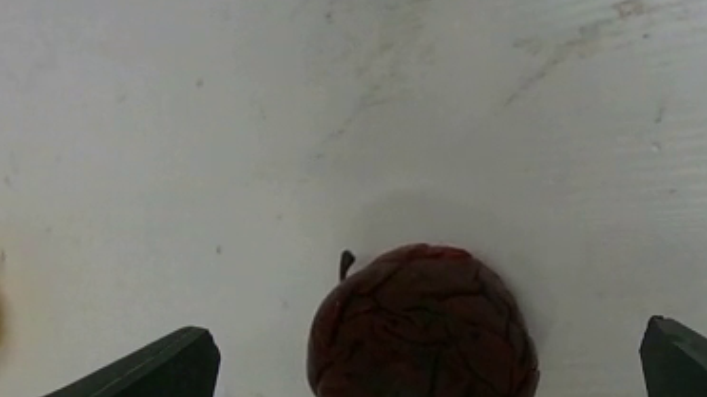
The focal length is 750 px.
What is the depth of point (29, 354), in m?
0.325
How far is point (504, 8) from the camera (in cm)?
24.0
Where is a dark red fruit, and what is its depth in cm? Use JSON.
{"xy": [420, 346], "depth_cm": 20.9}
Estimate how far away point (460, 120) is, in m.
0.251
